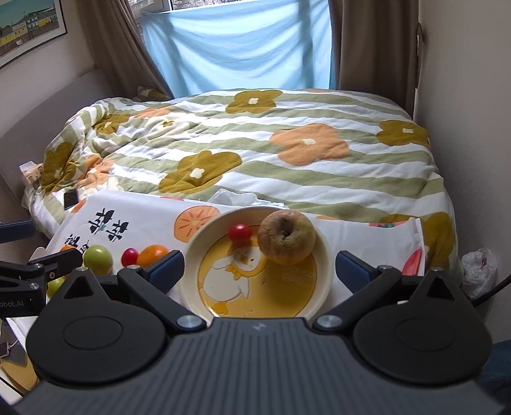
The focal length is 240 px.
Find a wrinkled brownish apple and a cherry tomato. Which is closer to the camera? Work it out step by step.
Wrinkled brownish apple: pixel (286, 235), depth: about 28.3 cm
Cherry tomato: pixel (240, 234), depth: about 33.5 cm
Depths: 28.3 < 33.5
Answer: wrinkled brownish apple
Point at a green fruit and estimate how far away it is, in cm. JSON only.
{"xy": [98, 260], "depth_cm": 31.0}
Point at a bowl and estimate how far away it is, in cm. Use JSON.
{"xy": [224, 281], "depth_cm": 30.6}
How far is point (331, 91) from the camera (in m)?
1.113
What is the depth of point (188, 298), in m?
0.268
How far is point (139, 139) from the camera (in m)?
1.065
